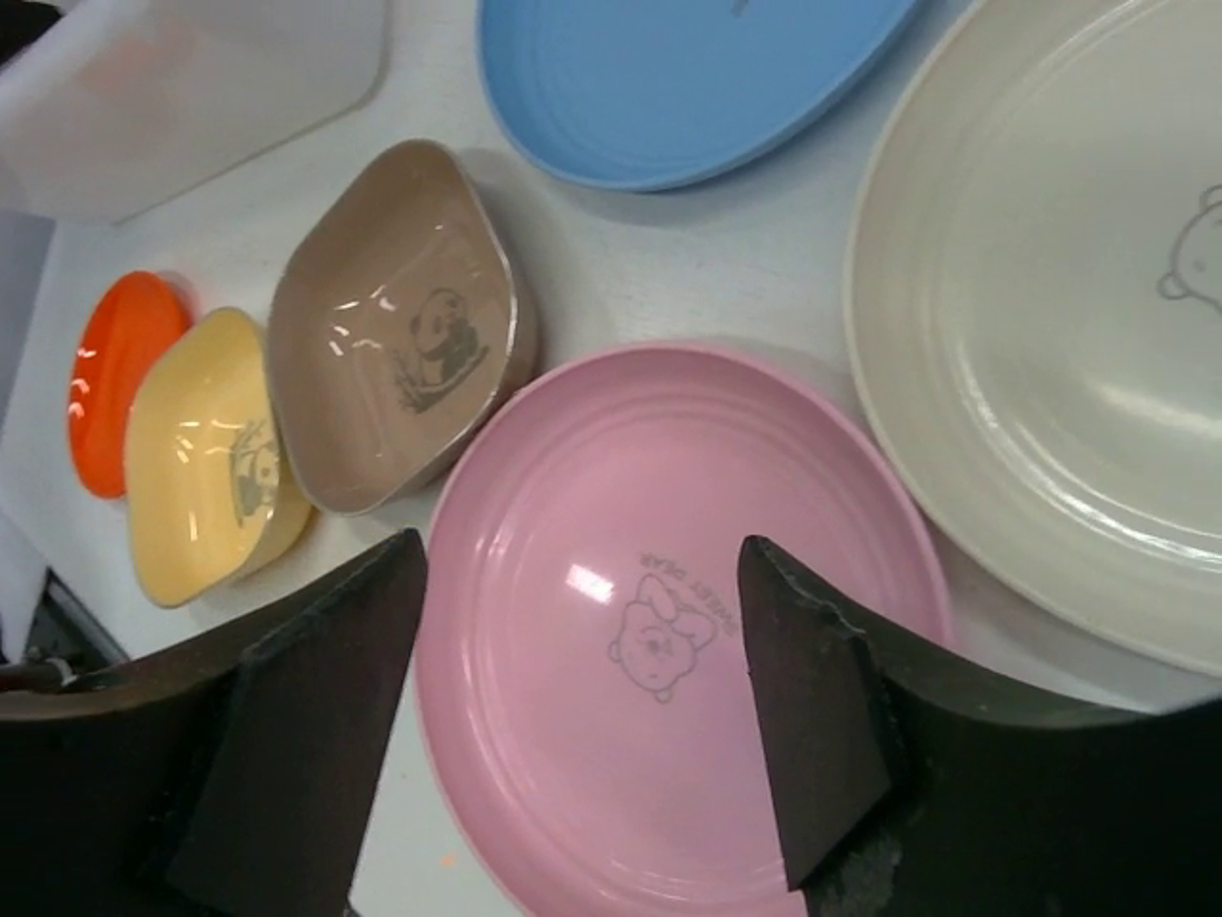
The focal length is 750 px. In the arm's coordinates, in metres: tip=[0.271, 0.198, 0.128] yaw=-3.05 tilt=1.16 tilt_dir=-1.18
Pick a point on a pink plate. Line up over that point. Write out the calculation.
Pink plate: at (583, 688)
Where the gripper would land: (786, 574)
Error right in the picture ≈ -0.080 m
Error up in the picture ≈ -0.041 m
Picture right, in the arm's axes = (cos(yaw), sin(yaw)) = (cos(-3.05), sin(-3.05)) = (-0.996, -0.091)
Picture up, in the arm's axes = (-sin(yaw), cos(yaw)) = (0.091, -0.996)
Move = error right × picture right + error up × picture up = -0.080 × (-0.996, -0.091) + (-0.041) × (0.091, -0.996) = (0.076, 0.048) m
New position = tip + move = (0.271, 0.198) + (0.076, 0.048) = (0.347, 0.246) m
Distance to move = √(0.076² + 0.048²) = 0.090 m
Lined up already (within 0.02 m)? 0.090 ≥ 0.02, so no
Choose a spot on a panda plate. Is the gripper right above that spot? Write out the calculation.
Panda plate: at (401, 329)
Where the gripper would land: (786, 574)
Error right in the picture ≈ -0.186 m
Error up in the picture ≈ 0.119 m
Picture right, in the arm's axes = (cos(yaw), sin(yaw)) = (cos(-3.05), sin(-3.05)) = (-0.996, -0.091)
Picture up, in the arm's axes = (-sin(yaw), cos(yaw)) = (0.091, -0.996)
Move = error right × picture right + error up × picture up = -0.186 × (-0.996, -0.091) + 0.119 × (0.091, -0.996) = (0.196, -0.102) m
New position = tip + move = (0.271, 0.198) + (0.196, -0.102) = (0.467, 0.096) m
Distance to move = √(0.196² + (-0.102)²) = 0.221 m
Lined up (within 0.02 m)? 0.221 ≥ 0.02, so no
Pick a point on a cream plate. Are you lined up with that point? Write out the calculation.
Cream plate: at (1033, 295)
Where the gripper would land: (786, 574)
Error right in the picture ≈ 0.077 m
Error up in the picture ≈ 0.076 m
Picture right, in the arm's axes = (cos(yaw), sin(yaw)) = (cos(-3.05), sin(-3.05)) = (-0.996, -0.091)
Picture up, in the arm's axes = (-sin(yaw), cos(yaw)) = (0.091, -0.996)
Move = error right × picture right + error up × picture up = 0.077 × (-0.996, -0.091) + 0.076 × (0.091, -0.996) = (-0.070, -0.083) m
New position = tip + move = (0.271, 0.198) + (-0.070, -0.083) = (0.201, 0.115) m
Distance to move = √((-0.070)² + (-0.083)²) = 0.109 m
Lined up (within 0.02 m)? 0.109 ≥ 0.02, so no
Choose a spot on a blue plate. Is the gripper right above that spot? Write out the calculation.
Blue plate: at (617, 94)
Where the gripper would land: (786, 574)
Error right in the picture ≈ -0.059 m
Error up in the picture ≈ 0.189 m
Picture right, in the arm's axes = (cos(yaw), sin(yaw)) = (cos(-3.05), sin(-3.05)) = (-0.996, -0.091)
Picture up, in the arm's axes = (-sin(yaw), cos(yaw)) = (0.091, -0.996)
Move = error right × picture right + error up × picture up = -0.059 × (-0.996, -0.091) + 0.189 × (0.091, -0.996) = (0.076, -0.183) m
New position = tip + move = (0.271, 0.198) + (0.076, -0.183) = (0.347, 0.015) m
Distance to move = √(0.076² + (-0.183)²) = 0.198 m
Lined up (within 0.02 m)? 0.198 ≥ 0.02, so no
